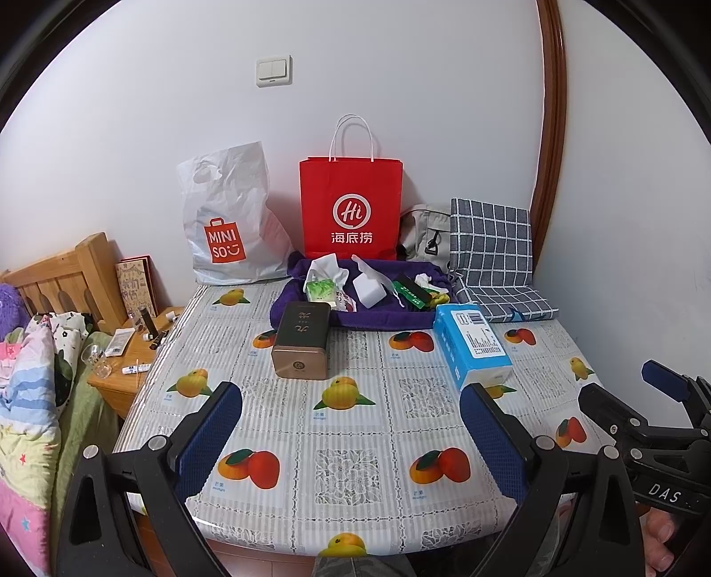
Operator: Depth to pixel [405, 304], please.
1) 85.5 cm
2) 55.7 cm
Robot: 2
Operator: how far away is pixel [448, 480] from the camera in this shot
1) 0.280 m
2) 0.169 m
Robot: 1
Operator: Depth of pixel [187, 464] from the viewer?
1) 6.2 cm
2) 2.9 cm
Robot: 1
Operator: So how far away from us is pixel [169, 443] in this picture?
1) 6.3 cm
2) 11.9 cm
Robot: 1
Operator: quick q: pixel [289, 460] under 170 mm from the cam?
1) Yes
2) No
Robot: 2
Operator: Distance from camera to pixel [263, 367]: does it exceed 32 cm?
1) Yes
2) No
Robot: 1
